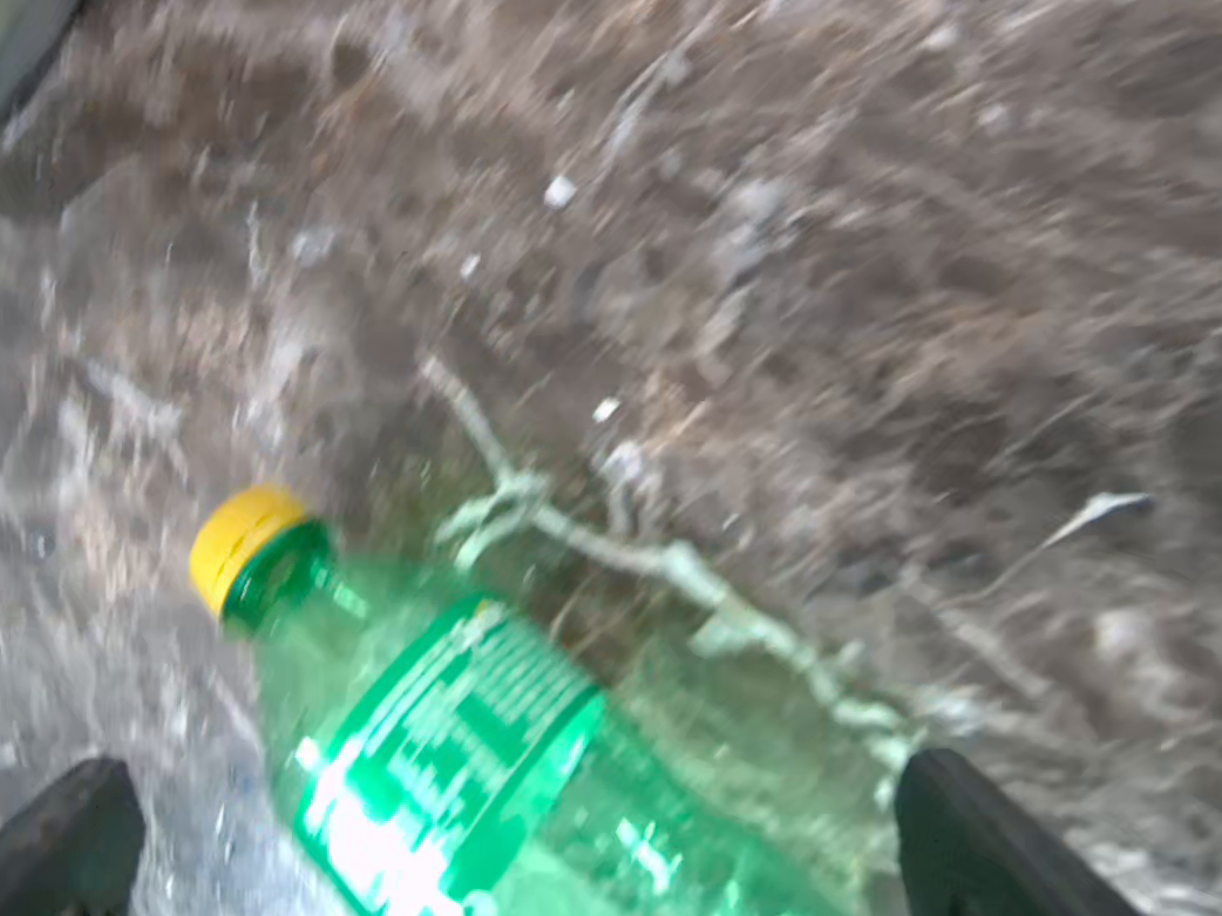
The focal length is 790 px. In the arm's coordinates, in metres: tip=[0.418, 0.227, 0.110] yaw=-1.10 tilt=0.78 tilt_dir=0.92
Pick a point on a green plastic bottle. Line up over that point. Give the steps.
Green plastic bottle: at (583, 914)
Where the gripper would land: (674, 667)
Gap right in the picture: about -0.005 m
Gap up in the picture: about -0.028 m
Picture right, in the arm's axes = (cos(yaw), sin(yaw)) = (cos(-1.10), sin(-1.10)) = (0.454, -0.891)
Picture up, in the arm's axes = (-sin(yaw), cos(yaw)) = (0.891, 0.454)
Move = gap right * picture right + gap up * picture up = -0.005 * (0.454, -0.891) + (-0.028) * (0.891, 0.454) = (-0.027, -0.008) m
Goal = tip + move = (0.418, 0.227) + (-0.027, -0.008) = (0.391, 0.219) m
Length of the move = sqrt((-0.027)^2 + (-0.008)^2) = 0.028 m
Already lined up (within 0.02 m)? 0.028 >= 0.02, so no
